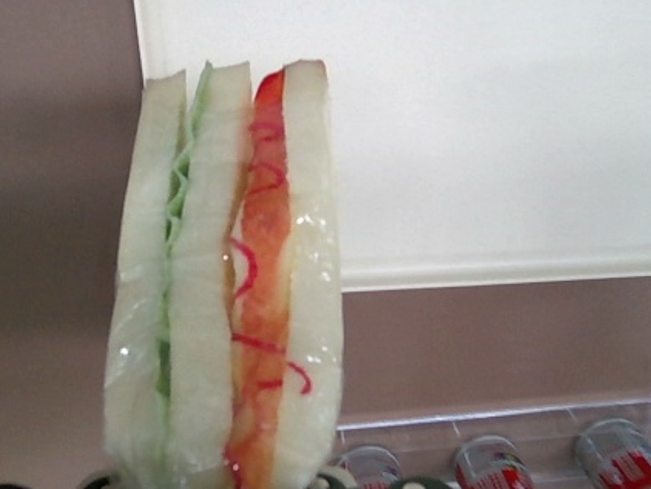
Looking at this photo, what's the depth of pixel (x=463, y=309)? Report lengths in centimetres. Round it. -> Maybe 43cm.
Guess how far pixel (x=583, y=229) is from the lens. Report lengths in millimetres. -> Approximately 412mm.
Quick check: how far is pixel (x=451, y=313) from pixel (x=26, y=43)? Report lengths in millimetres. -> That's roughly 325mm.
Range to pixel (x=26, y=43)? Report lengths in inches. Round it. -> It's 13in away.
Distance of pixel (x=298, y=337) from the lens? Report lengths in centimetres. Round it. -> 12cm or so.
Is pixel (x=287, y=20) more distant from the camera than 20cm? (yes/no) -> yes
